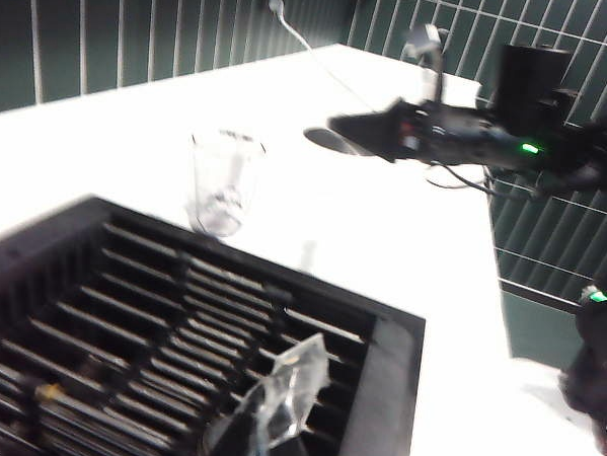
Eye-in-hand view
need distance the surface at (x=283, y=132) to the surface at (x=599, y=173)
~0.608 metres.
Which has more distance from the camera: the surface at (x=384, y=140) or the surface at (x=283, y=132)?
The surface at (x=283, y=132).
is the camera less than 0.3 metres away from the surface at (x=478, y=275)
(yes/no)
No.
Distance to the surface at (x=130, y=227) exceeds distance to the surface at (x=599, y=173) by how much?
~0.105 metres.
The surface at (x=222, y=311) is how far from the surface at (x=50, y=256)?
~0.169 metres.
What's the camera's distance to the surface at (x=222, y=311)?
~0.482 metres.
